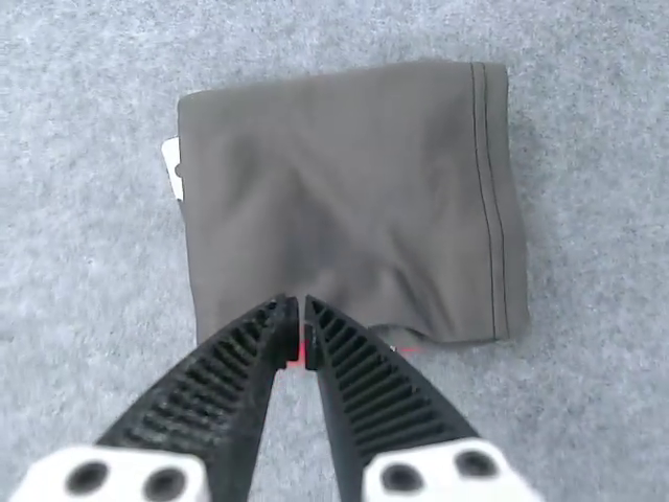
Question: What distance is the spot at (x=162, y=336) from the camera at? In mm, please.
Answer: 296 millimetres.

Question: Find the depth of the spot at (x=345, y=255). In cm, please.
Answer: Around 25.3 centimetres.

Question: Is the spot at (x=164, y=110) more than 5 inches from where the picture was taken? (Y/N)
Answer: Y

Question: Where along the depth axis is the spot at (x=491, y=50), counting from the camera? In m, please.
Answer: 0.304 metres or so.

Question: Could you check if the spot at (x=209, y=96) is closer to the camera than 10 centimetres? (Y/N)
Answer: N

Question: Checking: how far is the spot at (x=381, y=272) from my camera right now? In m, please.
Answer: Looks like 0.252 metres.

